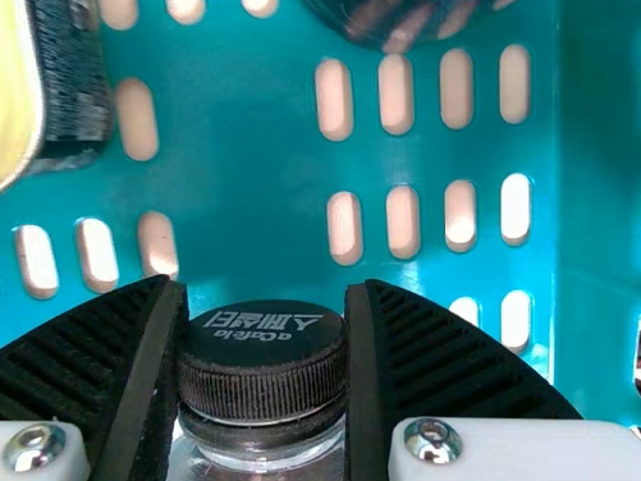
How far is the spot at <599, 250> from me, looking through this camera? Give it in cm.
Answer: About 14.4 centimetres.
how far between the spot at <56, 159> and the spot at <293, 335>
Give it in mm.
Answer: About 65 millimetres.
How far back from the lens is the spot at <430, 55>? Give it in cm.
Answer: About 14.5 centimetres.
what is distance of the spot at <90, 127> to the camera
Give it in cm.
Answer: About 11.7 centimetres.
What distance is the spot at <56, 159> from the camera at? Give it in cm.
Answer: About 10.7 centimetres.
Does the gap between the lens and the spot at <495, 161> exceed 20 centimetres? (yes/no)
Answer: No.
